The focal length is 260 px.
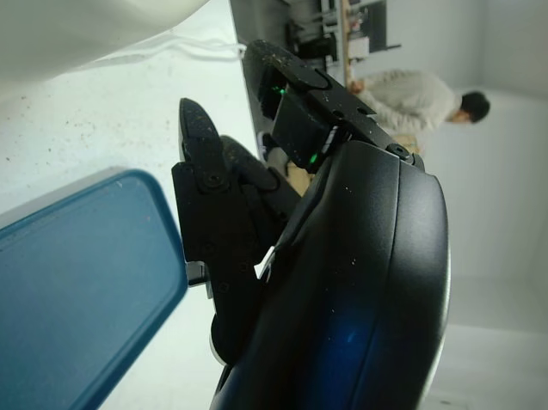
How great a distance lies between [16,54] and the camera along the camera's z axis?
0.083m

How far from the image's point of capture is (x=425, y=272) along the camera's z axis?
62 millimetres

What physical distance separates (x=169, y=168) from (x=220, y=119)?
0.496ft

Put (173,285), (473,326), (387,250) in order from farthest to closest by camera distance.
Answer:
(473,326)
(173,285)
(387,250)

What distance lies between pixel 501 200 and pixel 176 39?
4.099 m

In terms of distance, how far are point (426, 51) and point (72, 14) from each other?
13.099 feet

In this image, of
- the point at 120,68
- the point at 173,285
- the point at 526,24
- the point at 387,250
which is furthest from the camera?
the point at 526,24

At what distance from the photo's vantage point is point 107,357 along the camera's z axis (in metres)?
0.231

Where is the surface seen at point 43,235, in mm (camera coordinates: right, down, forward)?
(-170, 22, 182)

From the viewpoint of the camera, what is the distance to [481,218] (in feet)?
10.955

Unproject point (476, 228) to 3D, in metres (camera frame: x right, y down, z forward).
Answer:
(2.584, 0.296, 3.390)

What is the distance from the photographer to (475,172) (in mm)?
3188

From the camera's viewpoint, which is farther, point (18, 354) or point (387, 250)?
point (18, 354)

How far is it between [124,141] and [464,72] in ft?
13.005

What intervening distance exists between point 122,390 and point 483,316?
4.209 meters

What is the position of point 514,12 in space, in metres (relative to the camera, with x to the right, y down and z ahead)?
(2.572, -2.053, 2.666)

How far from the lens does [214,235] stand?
0.074 metres

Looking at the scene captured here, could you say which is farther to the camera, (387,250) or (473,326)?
(473,326)

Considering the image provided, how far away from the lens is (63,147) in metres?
0.197

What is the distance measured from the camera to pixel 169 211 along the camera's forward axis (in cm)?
29.3

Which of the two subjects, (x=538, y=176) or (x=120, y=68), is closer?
(x=120, y=68)

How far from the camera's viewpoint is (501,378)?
2.944 m

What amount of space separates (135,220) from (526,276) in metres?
4.788
